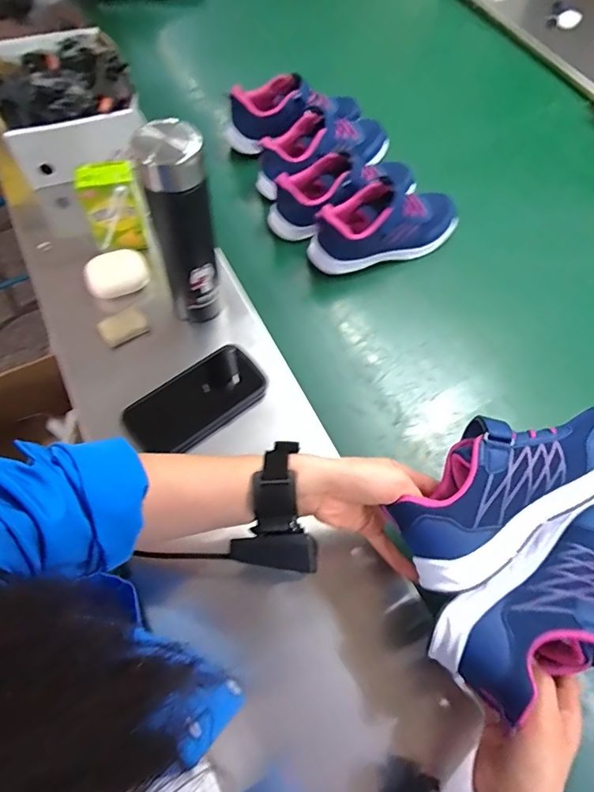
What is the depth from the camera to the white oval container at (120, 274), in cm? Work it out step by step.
Opposite edges: (83, 274), (150, 274)
Physical size parallel to the image plane: about 8.7 cm
Size in the image = 150 - 83 = 67 px
Focal length: about 470 px
Distance = focal length * physical size / size in the image = 470 * 8.7 / 67 = 61.0 cm
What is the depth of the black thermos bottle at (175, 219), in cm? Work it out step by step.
Opposite edges: (161, 119), (210, 320)
Physical size parallel to the image plane: about 22.3 cm
Size in the image = sqrt((210 - 161)^2 + (320 - 119)^2) = 207 px
Distance = focal length * physical size / size in the image = 470 * 22.3 / 207 = 50.6 cm
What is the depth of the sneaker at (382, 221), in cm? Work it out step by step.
Opposite edges: (306, 250), (458, 217)
Physical size parallel to the image plane: about 21.4 cm
Size in the image = sqrt((458 - 306)^2 + (250 - 217)^2) = 156 px
Distance = focal length * physical size / size in the image = 470 * 21.4 / 156 = 64.5 cm
